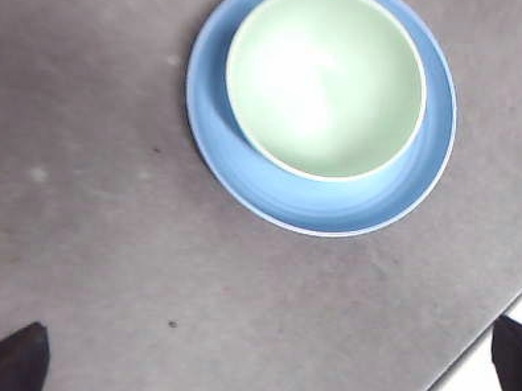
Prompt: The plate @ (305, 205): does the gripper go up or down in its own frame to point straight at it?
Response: Move down.

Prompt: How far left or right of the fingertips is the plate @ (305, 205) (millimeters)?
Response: Best guess: 23 mm to the right.

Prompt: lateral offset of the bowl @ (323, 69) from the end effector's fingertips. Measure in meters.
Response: 0.037 m to the right or so.

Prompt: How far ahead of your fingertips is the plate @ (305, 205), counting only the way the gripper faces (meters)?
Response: It's 0.296 m.

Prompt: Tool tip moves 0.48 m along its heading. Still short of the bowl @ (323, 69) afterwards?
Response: Nope.

